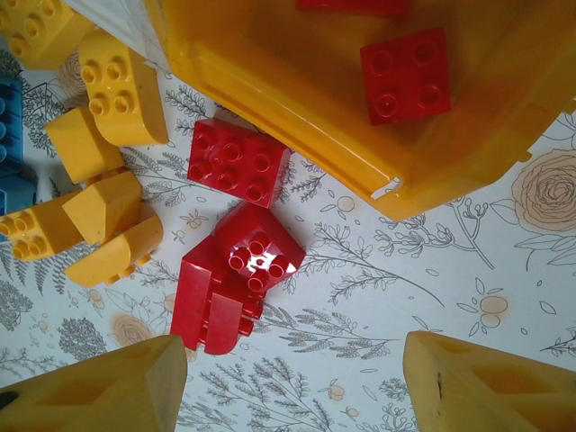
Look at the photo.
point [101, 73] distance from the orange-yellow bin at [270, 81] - 0.102 metres
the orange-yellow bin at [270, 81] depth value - 0.135 metres
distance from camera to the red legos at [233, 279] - 0.198 metres
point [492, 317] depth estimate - 0.186 metres
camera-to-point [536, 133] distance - 0.085 metres
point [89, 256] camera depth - 0.212 metres
